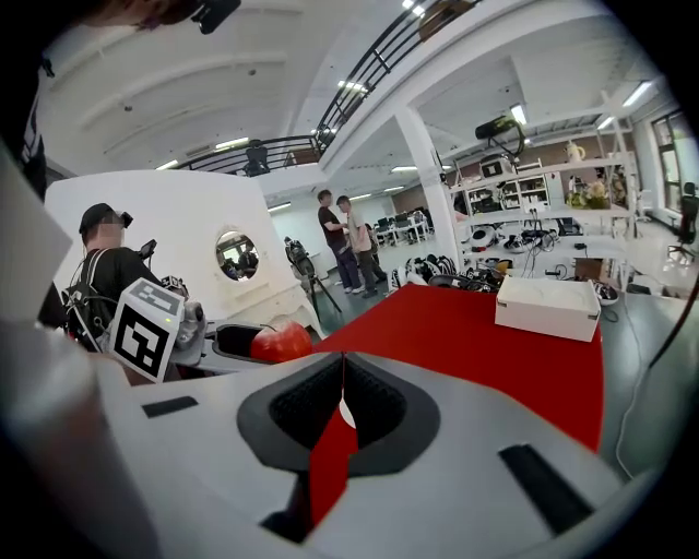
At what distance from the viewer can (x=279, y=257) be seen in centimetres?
185.9

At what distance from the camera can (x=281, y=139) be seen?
3037mm

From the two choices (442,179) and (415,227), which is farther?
(415,227)

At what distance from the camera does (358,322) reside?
1.956 feet

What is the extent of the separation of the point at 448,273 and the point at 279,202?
15.006ft

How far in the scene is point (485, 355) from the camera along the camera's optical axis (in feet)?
0.902

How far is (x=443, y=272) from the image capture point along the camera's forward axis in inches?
73.34

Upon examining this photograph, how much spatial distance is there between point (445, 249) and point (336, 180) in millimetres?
3480

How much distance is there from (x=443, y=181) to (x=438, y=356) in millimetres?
2093

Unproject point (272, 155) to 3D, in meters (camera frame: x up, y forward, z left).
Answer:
(2.855, 3.204, 1.779)

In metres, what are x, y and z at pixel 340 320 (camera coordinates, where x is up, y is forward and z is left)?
(-0.595, 2.149, 0.099)

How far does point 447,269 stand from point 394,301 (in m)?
1.647

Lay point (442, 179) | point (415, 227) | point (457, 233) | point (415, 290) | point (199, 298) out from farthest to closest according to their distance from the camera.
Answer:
point (415, 227) → point (457, 233) → point (442, 179) → point (199, 298) → point (415, 290)

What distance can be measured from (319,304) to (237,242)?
170.9 centimetres

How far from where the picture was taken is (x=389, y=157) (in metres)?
3.748

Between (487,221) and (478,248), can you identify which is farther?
(478,248)

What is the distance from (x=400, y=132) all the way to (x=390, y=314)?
3.339 m

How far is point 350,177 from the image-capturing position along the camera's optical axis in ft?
14.124

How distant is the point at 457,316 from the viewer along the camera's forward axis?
42.8 cm

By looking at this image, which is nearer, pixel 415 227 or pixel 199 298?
pixel 199 298

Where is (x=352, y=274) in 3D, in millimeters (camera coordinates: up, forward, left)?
(23, 2977, -83)

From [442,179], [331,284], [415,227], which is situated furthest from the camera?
[415,227]

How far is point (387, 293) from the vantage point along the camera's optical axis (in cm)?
253.1
